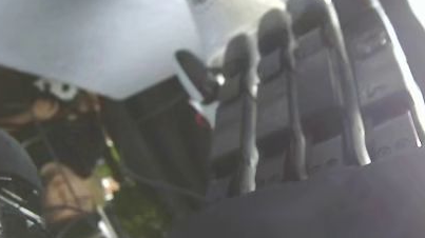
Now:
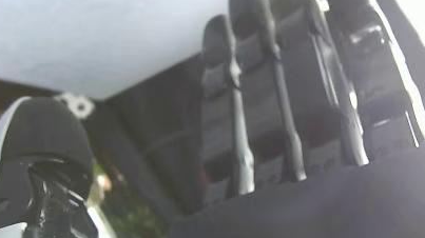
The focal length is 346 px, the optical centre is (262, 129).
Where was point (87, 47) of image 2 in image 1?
[118, 46]
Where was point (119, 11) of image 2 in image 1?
[153, 12]
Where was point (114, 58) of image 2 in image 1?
[141, 58]
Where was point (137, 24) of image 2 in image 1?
[166, 26]
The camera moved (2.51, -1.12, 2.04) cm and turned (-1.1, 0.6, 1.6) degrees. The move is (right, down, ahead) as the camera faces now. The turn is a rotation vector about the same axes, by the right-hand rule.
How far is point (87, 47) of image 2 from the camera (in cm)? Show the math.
In image 1: (118, 46)
Lens distortion: small
Corrected for the turn = (118, 46) rotated by (1.1, -0.6, -1.6) degrees = (111, 43)
Parallax in x = 111 - 87 = 24 px
Pixels from centre = 111 - 262 = -151 px
Depth = (focal length * move right - pixels from centre * move ahead) / parallax = (346 * 2.51 - (-151) * 2.04) / 24 = (868.46 - (-308.04)) / 24 = 1176.5 / 24 = 49.0 cm
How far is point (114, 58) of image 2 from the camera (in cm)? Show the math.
In image 1: (141, 58)
Lens distortion: small
Corrected for the turn = (141, 58) rotated by (1.1, -0.6, -1.6) degrees = (134, 54)
Parallax in x = 134 - 114 = 20 px
Pixels from centre = 134 - 262 = -128 px
Depth = (focal length * move right - pixels from centre * move ahead) / parallax = (346 * 2.51 - (-128) * 2.04) / 20 = (868.46 - (-261.12)) / 20 = 1129.58 / 20 = 56.5 cm
